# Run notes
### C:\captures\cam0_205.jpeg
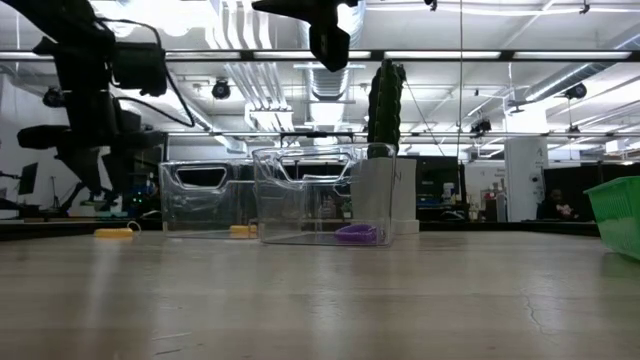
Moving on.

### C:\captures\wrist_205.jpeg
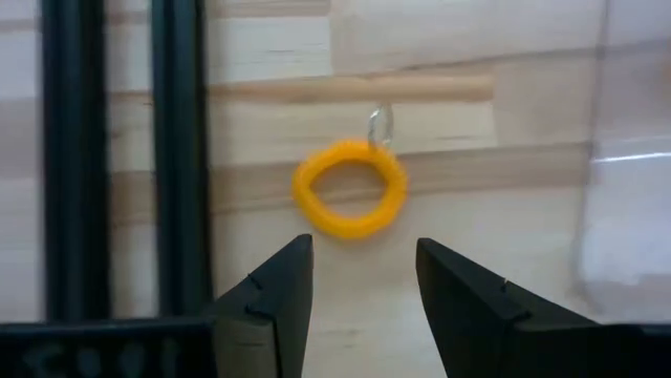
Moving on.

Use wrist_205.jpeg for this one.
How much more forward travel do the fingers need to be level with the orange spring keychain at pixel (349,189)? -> 3.0 in
